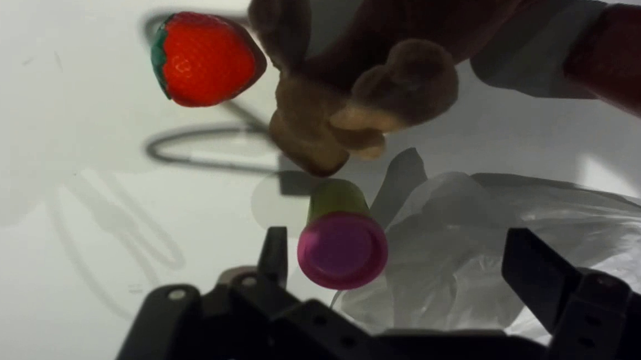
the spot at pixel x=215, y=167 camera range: 26 centimetres
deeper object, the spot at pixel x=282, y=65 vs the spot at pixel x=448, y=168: The spot at pixel x=448, y=168
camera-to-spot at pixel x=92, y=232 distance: 29 centimetres
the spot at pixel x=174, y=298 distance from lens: 10 centimetres
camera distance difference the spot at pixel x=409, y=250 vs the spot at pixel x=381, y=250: 6 centimetres
